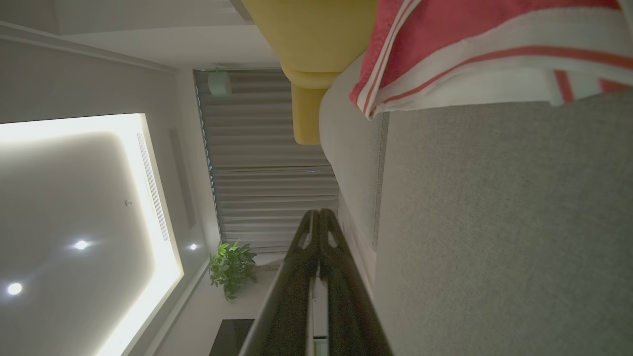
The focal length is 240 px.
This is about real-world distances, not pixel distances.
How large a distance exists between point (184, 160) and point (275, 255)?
82.95 inches

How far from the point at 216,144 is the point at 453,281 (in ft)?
12.57

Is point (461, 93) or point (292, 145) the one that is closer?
point (461, 93)

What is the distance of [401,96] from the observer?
0.581 feet

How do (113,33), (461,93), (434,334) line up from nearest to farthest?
(461,93), (434,334), (113,33)

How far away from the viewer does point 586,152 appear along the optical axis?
10.4cm

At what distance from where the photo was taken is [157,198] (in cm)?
298.9

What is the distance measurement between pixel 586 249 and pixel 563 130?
2.23 inches

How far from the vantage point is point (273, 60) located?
2.74 metres

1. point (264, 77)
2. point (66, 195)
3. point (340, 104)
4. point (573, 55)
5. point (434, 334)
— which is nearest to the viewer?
point (573, 55)

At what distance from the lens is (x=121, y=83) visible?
92.39 inches

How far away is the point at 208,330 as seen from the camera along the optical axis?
287.6 centimetres

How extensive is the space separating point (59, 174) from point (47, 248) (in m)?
0.58

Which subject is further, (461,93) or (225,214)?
(225,214)

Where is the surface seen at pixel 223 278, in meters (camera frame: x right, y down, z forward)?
(-1.304, 1.121, 3.400)

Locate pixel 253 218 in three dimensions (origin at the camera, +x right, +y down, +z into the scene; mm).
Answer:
(-1052, 345, 4038)

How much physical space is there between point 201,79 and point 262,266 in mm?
2731

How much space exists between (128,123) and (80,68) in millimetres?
702

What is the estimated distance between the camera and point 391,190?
1.134ft

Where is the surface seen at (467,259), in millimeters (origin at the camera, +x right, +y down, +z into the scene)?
(113, 46, 183)

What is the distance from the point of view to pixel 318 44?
0.78m

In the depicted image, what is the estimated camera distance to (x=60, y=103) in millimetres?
1767

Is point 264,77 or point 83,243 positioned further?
point 264,77
